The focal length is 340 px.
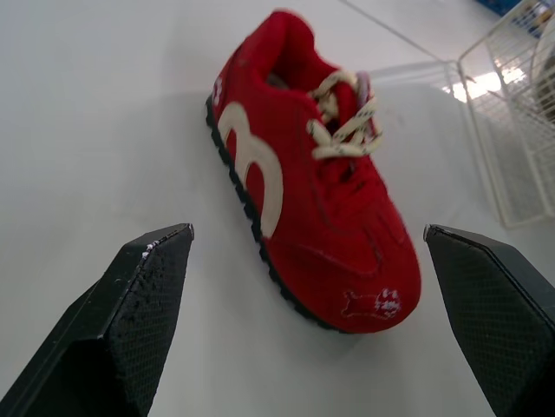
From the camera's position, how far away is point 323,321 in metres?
0.173

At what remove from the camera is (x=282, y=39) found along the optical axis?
16.0 cm

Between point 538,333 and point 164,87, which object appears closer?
point 538,333

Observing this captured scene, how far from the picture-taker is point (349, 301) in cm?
15.2

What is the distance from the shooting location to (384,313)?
156 mm

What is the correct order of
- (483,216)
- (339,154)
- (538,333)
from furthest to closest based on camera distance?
(483,216), (339,154), (538,333)

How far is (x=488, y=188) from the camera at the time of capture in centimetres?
31.2

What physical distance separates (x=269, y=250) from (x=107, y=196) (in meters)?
0.077

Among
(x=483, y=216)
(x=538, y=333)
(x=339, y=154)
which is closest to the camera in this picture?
(x=538, y=333)

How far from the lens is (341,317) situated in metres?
0.154

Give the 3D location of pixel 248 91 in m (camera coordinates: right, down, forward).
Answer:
(-0.013, -0.050, 0.148)

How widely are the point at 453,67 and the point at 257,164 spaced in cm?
33.2

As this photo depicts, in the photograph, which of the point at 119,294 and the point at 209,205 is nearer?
the point at 119,294

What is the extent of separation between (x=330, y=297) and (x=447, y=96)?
11.26 inches

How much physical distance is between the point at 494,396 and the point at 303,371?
105mm

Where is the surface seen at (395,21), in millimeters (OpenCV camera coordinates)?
(125, -198, 361)

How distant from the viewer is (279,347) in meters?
0.159

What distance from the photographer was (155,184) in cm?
16.4

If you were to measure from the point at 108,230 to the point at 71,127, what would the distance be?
0.173ft

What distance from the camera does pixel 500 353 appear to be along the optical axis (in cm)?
6.7

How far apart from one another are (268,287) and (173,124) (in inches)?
3.88

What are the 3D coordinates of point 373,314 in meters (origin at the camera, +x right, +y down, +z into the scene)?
(0.043, 0.049, 0.154)

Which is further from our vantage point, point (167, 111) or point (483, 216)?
point (483, 216)
